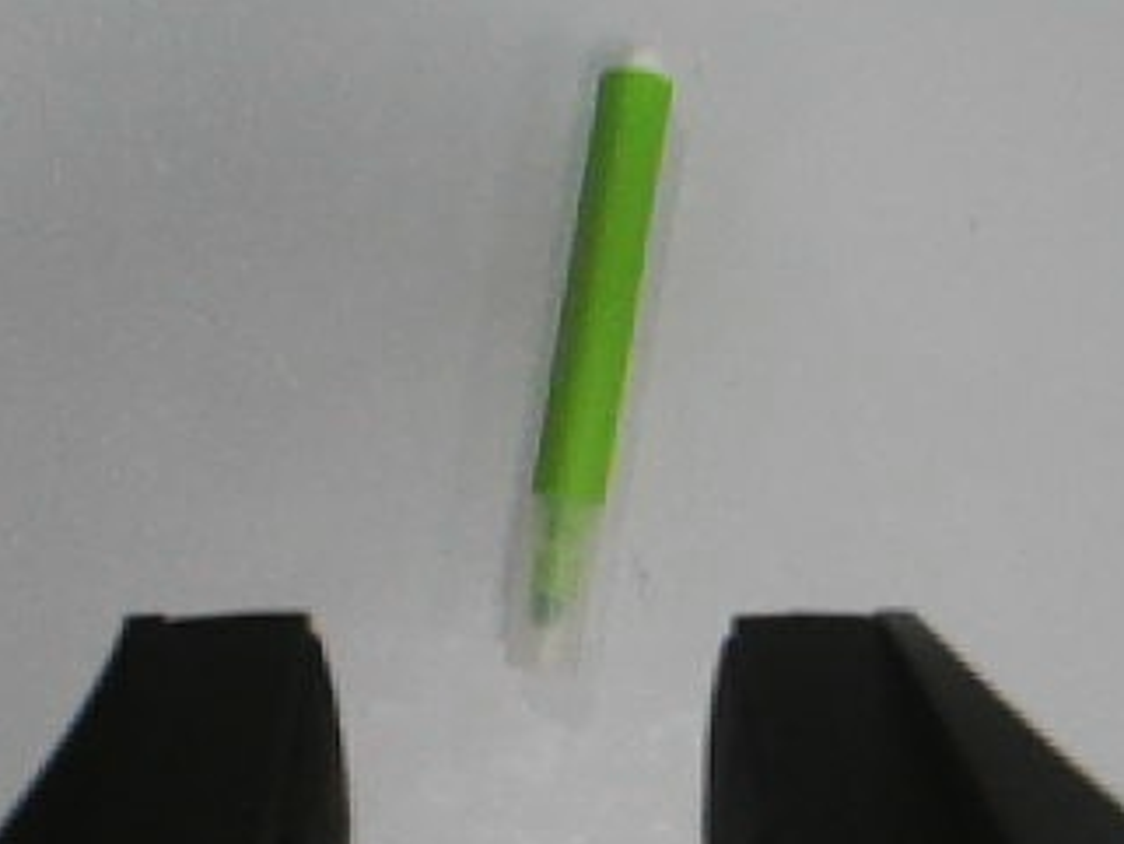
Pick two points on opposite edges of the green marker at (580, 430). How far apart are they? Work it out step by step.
Physical span ≈ 12.6 cm
Endpoints: (543, 657), (641, 62)
Span in the image = √((641 - 543)² + (657 - 62)²) = 603 px
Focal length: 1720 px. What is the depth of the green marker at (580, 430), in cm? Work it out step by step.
Distance = focal length × physical span / span in the image = 1720 × 12.6 / 603 = 35.9 cm
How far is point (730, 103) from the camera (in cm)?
37.5
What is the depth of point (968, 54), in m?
0.377
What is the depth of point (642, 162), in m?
0.359
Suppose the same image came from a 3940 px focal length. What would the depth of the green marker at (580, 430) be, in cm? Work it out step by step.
Distance = focal length × physical span / span in the image = 3940 × 12.6 / 603 = 82.3 cm
